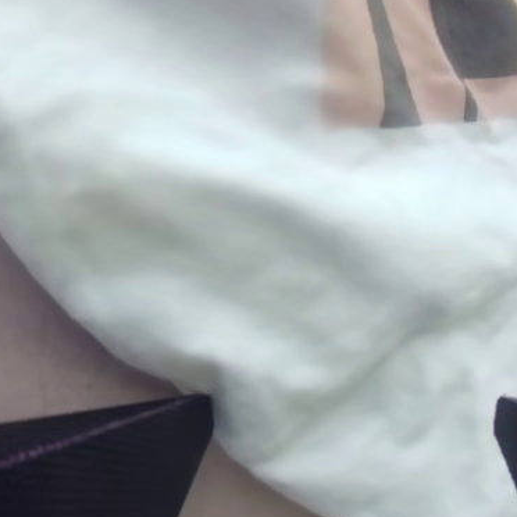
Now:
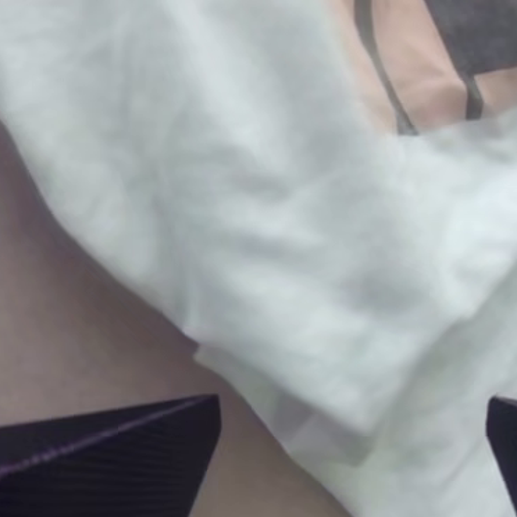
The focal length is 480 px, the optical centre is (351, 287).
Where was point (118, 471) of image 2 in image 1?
on the gripper
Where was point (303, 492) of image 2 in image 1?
out of view
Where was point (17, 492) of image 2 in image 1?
on the gripper
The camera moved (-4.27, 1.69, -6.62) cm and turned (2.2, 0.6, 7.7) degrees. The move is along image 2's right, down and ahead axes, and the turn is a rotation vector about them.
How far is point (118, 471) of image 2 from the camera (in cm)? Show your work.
Same point in image 1: it moves with the camera, so can't triangulate
Depth: about 6.6 cm
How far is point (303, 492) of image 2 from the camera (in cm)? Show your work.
Same point in image 1: out of view, so can't triangulate
Depth: about 17.3 cm
